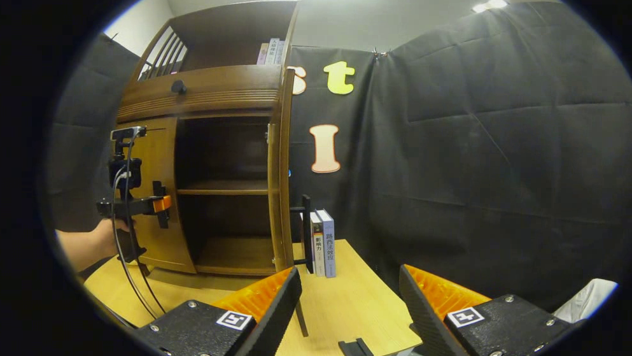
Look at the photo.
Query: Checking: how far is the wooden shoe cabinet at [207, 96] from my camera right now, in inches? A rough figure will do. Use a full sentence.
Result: The range from the camera to the wooden shoe cabinet at [207, 96] is 18 in.
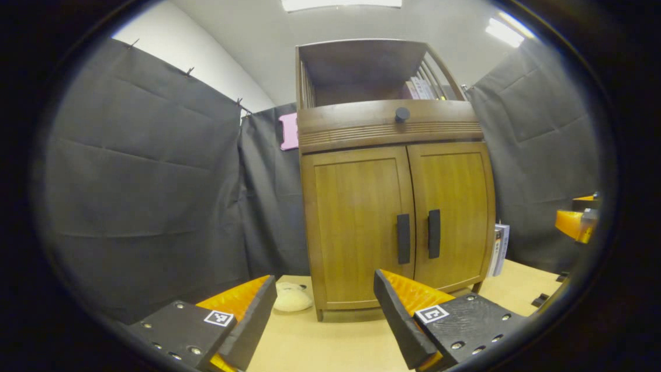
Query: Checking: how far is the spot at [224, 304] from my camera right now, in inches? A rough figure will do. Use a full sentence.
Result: The range from the camera to the spot at [224, 304] is 3 in.
